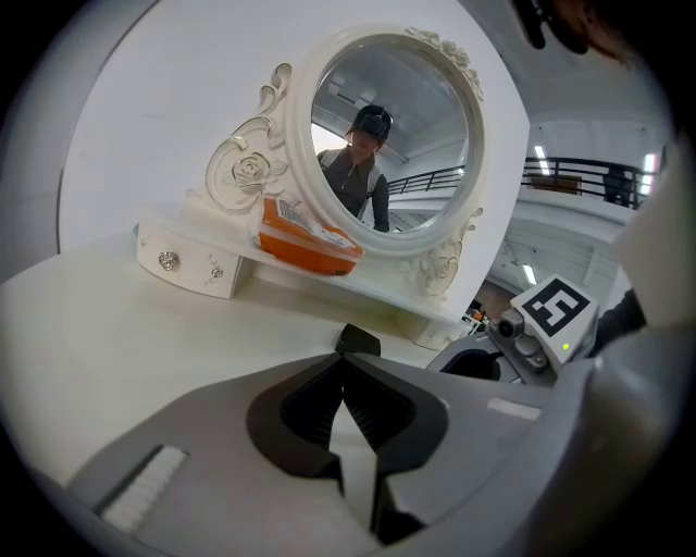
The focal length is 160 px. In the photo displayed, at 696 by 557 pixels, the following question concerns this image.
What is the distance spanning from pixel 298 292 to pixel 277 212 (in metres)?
0.201

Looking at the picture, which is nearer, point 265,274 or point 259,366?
point 259,366

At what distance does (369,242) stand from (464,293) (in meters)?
0.486

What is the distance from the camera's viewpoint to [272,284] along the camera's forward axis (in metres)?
0.314

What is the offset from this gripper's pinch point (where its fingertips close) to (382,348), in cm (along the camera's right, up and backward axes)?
(6.4, -8.0, -17.5)

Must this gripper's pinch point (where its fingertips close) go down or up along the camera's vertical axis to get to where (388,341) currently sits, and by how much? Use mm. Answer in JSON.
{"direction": "down", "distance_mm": 81}

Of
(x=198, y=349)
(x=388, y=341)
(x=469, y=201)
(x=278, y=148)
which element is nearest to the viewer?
(x=198, y=349)

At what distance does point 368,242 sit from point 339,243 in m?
0.108

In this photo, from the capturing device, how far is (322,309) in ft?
1.054

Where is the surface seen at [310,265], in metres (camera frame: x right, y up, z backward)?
(-0.042, 0.014, -0.205)

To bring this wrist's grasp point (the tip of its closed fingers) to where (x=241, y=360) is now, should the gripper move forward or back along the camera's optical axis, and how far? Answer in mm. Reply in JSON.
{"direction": "forward", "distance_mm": 30}

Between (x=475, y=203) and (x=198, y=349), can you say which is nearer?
(x=198, y=349)

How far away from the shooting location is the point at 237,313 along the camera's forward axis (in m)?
0.196

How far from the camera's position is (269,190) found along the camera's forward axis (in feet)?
0.853

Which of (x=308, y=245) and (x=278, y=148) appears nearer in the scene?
(x=308, y=245)

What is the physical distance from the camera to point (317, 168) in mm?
256

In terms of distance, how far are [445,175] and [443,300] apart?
180.95 inches

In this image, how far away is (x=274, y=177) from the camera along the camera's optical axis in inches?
10.10

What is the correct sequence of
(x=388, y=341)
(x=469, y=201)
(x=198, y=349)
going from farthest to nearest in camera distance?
(x=469, y=201) → (x=388, y=341) → (x=198, y=349)

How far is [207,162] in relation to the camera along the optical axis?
0.205 meters

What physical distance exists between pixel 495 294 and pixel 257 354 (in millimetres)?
5795

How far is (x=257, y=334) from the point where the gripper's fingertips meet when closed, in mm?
137

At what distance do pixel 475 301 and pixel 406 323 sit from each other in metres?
5.562

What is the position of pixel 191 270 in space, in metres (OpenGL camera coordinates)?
(-0.196, 0.009, -0.168)

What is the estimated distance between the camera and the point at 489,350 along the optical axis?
0.422 feet

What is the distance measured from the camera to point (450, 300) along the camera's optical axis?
1.664ft

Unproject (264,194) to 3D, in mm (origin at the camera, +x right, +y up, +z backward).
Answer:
(-141, 149, -261)
